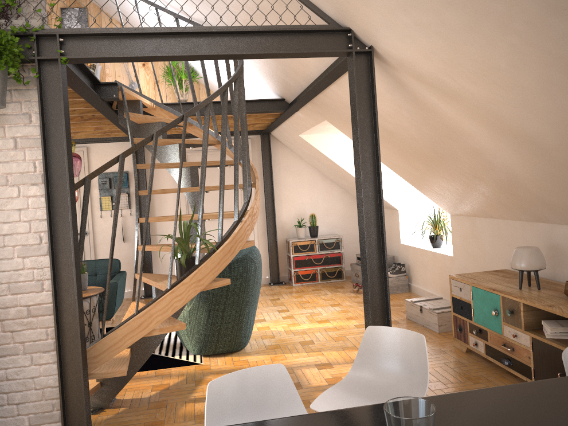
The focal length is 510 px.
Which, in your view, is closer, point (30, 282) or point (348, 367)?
point (30, 282)

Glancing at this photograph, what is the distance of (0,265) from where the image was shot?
2.99 meters

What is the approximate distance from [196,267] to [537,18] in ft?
8.12

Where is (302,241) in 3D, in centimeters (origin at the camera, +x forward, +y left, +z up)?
(775, -29, -43)

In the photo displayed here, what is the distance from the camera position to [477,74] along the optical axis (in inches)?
109

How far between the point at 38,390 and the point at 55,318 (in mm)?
473

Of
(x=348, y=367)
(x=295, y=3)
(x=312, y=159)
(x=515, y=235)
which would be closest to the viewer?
(x=295, y=3)

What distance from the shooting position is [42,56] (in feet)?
9.64

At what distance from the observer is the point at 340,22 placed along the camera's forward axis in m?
3.21

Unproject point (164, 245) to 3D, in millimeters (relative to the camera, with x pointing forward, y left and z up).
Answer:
(4096, 959, -262)

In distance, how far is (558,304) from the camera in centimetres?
335

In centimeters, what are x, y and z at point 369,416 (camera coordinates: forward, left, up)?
(133, -22, -52)

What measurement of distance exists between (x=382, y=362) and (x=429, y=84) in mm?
1819

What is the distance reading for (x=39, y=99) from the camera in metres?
2.90

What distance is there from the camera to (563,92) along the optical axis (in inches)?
96.3

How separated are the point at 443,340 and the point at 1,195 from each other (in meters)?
3.82

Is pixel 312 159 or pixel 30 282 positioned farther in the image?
pixel 312 159

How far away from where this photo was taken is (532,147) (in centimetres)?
312

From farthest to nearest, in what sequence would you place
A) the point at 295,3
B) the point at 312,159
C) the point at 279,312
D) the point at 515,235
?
the point at 312,159, the point at 279,312, the point at 515,235, the point at 295,3

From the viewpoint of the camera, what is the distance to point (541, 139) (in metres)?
2.97

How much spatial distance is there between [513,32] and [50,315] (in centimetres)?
292

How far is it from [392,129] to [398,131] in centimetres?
8
